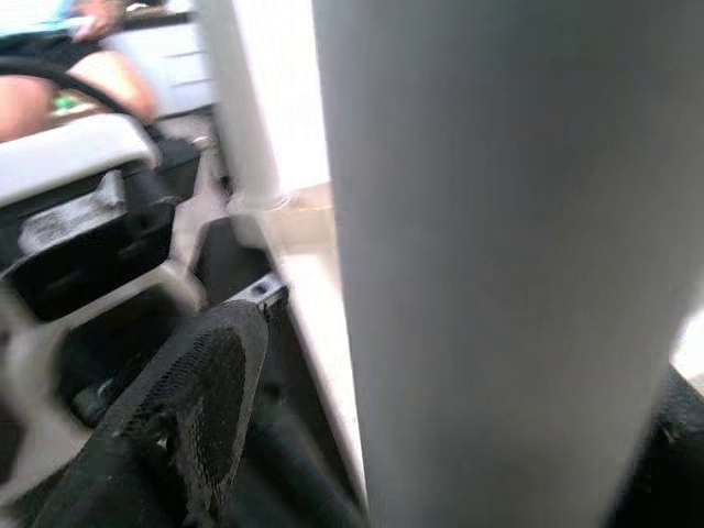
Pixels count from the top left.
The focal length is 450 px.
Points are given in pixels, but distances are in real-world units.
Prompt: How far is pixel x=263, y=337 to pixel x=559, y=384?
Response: 2.7 inches

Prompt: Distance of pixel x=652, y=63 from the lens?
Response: 1.4 inches

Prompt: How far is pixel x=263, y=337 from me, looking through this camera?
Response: 3.9 inches

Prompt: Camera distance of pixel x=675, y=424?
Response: 2.2 inches

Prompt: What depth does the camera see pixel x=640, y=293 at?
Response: 1.8 inches

